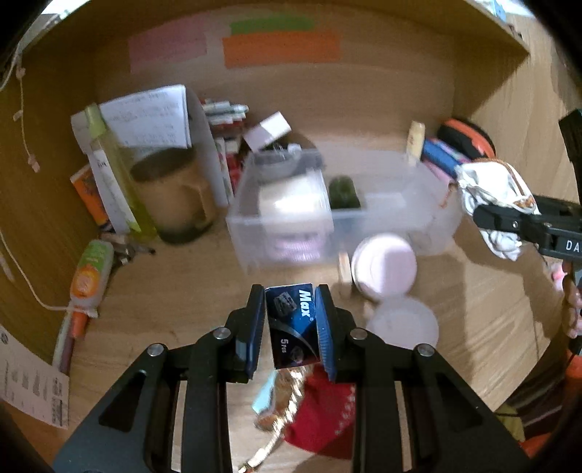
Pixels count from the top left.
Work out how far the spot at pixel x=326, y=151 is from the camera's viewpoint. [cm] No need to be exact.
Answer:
About 31 centimetres.
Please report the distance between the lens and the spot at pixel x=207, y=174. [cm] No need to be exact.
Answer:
About 31 centimetres.
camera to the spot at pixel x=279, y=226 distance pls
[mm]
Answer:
About 198 millimetres.
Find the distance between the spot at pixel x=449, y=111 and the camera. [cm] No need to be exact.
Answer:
About 39 centimetres.
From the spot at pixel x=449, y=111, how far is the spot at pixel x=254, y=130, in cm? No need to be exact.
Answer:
About 48 centimetres.
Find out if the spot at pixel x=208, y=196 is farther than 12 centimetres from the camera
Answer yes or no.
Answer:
Yes.
